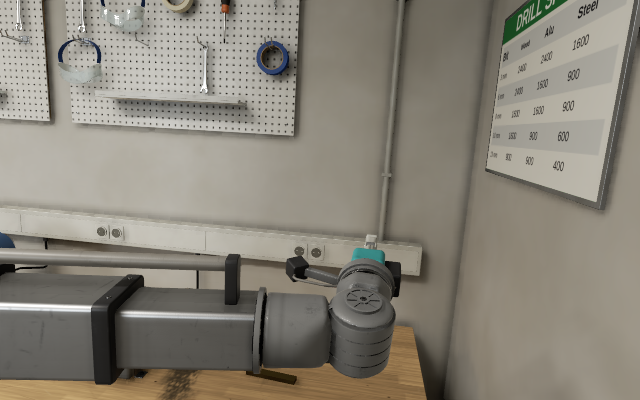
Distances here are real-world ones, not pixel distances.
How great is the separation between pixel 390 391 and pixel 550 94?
87.1cm

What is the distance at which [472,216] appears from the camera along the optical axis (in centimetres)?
132.4

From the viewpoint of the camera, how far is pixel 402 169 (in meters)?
1.410

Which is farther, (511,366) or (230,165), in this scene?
(230,165)

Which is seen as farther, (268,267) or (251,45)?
(268,267)

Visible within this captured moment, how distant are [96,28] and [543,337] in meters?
1.724

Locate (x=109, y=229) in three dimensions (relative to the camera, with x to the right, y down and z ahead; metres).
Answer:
(-0.848, 0.119, 1.553)

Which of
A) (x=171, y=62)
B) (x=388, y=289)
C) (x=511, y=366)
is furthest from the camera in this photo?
(x=171, y=62)

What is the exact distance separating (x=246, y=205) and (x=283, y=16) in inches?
27.75

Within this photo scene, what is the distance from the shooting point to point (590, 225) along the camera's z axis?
2.032 feet

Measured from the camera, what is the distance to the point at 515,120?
0.964 m

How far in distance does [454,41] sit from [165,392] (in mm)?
1405

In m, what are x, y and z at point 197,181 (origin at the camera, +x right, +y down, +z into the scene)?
(-0.486, -0.073, 1.529)

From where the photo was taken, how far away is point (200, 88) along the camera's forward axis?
1414 millimetres

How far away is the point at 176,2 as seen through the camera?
1.398 metres

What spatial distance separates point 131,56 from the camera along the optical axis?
1.456 meters

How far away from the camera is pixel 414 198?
1.422m

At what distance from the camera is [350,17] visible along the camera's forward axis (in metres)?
1.347

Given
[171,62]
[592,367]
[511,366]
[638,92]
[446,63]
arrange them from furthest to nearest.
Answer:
1. [171,62]
2. [446,63]
3. [511,366]
4. [592,367]
5. [638,92]

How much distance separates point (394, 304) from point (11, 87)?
1753 mm

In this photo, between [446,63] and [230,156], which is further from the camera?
[230,156]

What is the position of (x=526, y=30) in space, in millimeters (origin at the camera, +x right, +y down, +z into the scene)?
(503, -413, 938)

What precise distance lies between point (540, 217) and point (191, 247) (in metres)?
1.210
